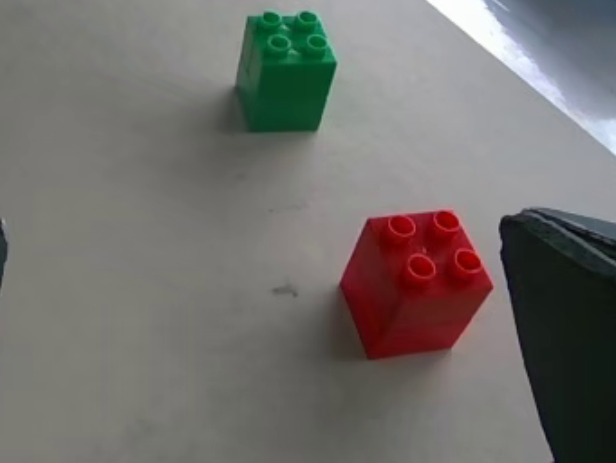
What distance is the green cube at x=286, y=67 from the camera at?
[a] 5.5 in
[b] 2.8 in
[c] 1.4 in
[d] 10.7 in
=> [d]
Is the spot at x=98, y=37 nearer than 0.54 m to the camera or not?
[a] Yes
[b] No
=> [a]
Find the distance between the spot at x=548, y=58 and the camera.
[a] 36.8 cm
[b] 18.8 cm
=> [a]
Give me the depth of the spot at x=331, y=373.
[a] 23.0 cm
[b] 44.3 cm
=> [a]
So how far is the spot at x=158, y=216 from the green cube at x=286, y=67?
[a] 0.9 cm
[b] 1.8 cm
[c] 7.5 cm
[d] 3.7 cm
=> [c]
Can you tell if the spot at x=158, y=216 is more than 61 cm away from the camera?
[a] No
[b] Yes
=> [a]
